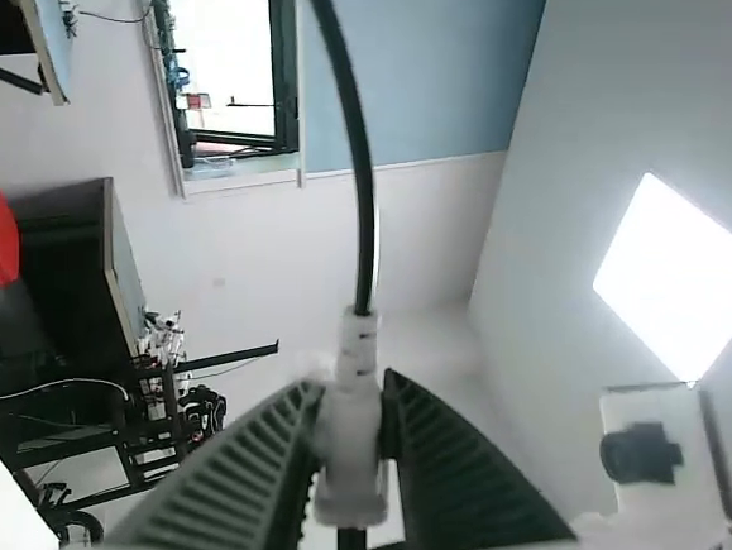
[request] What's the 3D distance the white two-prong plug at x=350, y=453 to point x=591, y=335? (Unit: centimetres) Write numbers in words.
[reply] Two hundred thirty-five centimetres.
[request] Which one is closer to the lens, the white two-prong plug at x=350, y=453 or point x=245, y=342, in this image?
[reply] The white two-prong plug at x=350, y=453.
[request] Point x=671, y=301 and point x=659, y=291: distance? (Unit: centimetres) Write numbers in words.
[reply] Five centimetres.
